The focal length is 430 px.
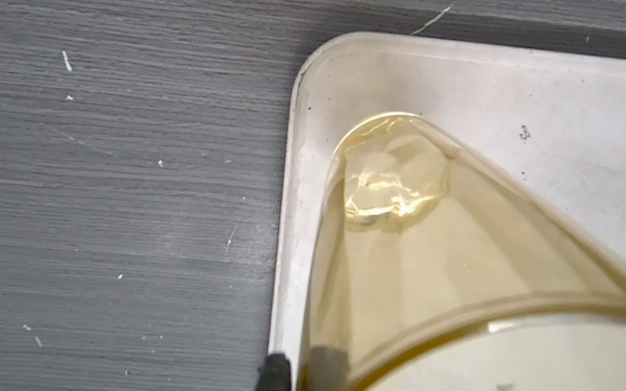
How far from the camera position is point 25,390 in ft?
0.93

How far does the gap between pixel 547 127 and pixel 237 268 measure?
18.6 centimetres

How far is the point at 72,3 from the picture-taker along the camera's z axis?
0.20 m

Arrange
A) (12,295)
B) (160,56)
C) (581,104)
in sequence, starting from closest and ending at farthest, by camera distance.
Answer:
(160,56) < (581,104) < (12,295)

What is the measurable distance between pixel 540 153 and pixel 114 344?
27.1 centimetres

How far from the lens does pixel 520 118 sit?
231 mm

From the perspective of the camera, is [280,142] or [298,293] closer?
[280,142]

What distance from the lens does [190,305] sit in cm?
26.7

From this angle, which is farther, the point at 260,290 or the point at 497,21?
the point at 260,290

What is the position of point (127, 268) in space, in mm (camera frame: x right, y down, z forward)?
(-108, 39, 255)

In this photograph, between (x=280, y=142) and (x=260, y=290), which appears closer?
(x=280, y=142)

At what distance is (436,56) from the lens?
0.698ft

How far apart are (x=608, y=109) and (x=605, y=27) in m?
0.04

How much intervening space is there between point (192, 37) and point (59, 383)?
224 millimetres

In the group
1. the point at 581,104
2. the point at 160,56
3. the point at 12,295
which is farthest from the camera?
the point at 12,295

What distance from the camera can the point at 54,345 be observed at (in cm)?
27.2

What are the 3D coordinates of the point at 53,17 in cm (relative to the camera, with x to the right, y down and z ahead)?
(-12.8, -8.2, 19.8)

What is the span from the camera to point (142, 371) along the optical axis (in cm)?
28.4

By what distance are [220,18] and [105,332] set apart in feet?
0.63

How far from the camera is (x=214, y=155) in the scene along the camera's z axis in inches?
9.11

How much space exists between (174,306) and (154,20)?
156mm

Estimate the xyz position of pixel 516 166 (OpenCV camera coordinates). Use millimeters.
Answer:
(111, -16, 242)

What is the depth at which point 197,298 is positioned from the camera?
26.5 cm
